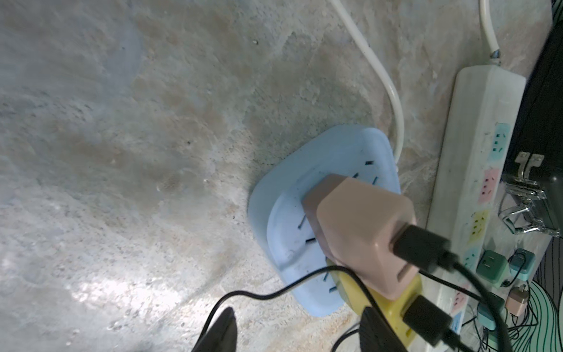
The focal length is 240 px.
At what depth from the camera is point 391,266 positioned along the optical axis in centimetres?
9.3

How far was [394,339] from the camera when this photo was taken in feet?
0.230

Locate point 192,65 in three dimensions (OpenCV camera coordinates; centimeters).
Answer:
(-4.0, -4.7, 11.4)

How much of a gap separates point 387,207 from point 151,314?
0.127 metres

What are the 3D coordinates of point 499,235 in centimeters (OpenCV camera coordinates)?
(36.2, 9.2, 37.2)

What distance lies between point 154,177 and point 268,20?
0.092 metres

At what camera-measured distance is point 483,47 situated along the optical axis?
0.746 feet

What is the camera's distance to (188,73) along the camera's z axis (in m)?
0.114

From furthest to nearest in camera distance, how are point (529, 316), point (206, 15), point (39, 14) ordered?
point (529, 316) > point (206, 15) > point (39, 14)

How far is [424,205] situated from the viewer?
24.0 cm

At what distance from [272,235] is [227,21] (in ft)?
0.322

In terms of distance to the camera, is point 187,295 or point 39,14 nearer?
point 39,14

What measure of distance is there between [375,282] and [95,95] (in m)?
0.134

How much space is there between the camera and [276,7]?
0.126m

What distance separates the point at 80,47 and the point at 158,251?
86 mm

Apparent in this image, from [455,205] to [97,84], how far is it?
0.274 metres

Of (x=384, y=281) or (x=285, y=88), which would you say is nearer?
(x=384, y=281)

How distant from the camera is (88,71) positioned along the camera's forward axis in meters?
0.098

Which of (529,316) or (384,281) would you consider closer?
(384,281)

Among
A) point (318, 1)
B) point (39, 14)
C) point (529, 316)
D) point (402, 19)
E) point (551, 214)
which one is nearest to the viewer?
point (39, 14)

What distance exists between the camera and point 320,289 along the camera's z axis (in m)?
0.144

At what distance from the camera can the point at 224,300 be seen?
0.148 m

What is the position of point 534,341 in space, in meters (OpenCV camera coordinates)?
(0.703, 0.429, 0.612)
